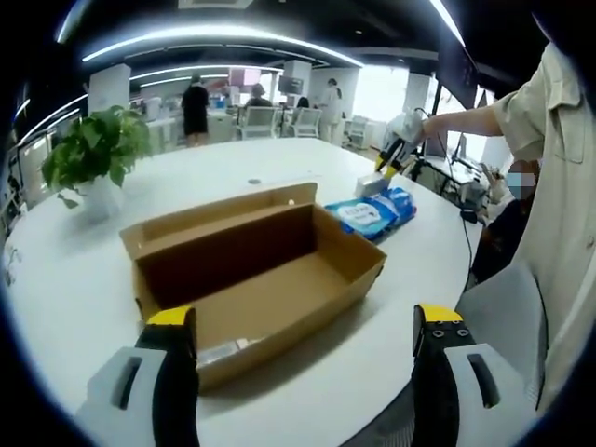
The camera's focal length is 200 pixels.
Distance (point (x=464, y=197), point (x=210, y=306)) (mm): 2309
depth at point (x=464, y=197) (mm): 1593
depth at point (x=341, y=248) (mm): 303
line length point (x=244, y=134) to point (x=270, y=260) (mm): 2487
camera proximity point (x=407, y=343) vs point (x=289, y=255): point (x=407, y=343)
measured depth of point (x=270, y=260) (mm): 319
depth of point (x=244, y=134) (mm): 2348
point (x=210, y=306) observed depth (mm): 234
